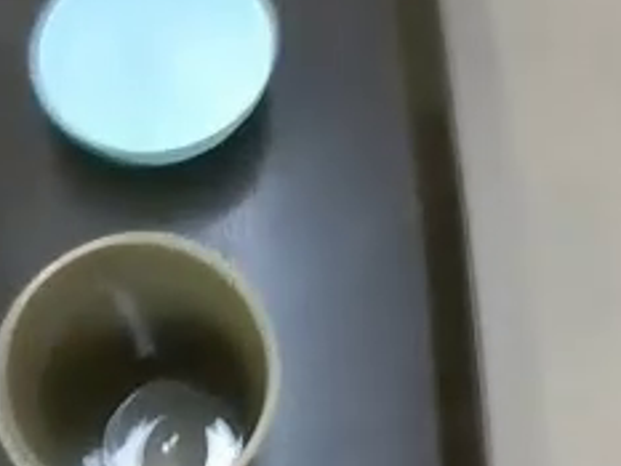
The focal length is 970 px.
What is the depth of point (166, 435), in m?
0.438
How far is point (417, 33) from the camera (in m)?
0.501
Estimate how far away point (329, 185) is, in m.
0.484
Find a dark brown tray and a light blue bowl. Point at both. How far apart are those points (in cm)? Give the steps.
Dark brown tray: pixel (331, 198), depth: about 48.1 cm
Light blue bowl: pixel (153, 43), depth: about 45.5 cm
Gap in the image plane: about 11.4 cm
Depth gap = 48.1 - 45.5 = 2.6 cm
Distance = sqrt(gap in the image plane^2 + depth gap^2) = sqrt(11.4^2 + 2.6^2) = 11.7 cm
